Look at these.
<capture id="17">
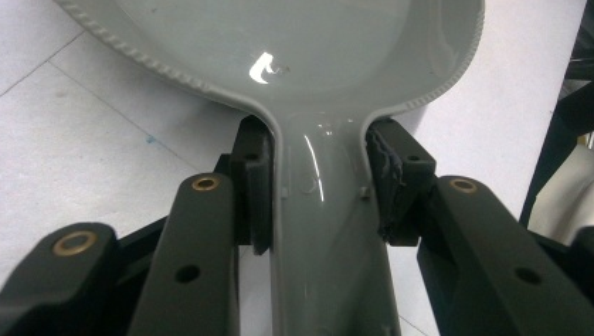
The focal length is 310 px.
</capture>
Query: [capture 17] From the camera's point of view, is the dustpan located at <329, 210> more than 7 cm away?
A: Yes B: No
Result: A
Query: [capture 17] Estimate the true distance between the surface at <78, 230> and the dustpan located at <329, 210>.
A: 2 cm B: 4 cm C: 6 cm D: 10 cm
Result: C
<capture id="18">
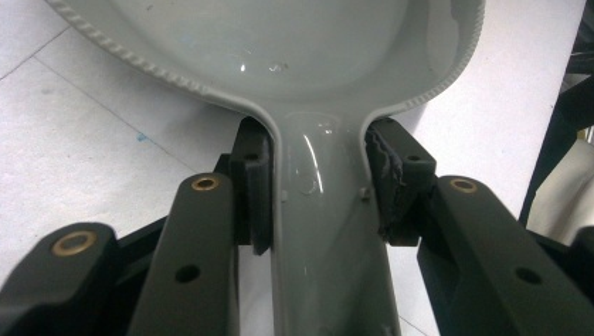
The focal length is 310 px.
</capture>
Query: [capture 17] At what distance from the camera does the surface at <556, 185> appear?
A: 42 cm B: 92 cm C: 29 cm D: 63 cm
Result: C
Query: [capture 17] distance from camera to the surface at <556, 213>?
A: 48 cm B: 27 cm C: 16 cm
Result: B
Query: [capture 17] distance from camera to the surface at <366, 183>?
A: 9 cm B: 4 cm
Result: A
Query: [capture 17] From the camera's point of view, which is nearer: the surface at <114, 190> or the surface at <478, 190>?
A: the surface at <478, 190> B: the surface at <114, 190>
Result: A
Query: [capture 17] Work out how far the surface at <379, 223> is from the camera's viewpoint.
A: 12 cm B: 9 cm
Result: B
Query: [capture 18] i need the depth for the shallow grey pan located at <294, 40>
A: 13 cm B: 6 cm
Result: A
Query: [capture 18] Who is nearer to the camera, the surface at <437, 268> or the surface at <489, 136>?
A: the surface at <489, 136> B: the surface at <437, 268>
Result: B
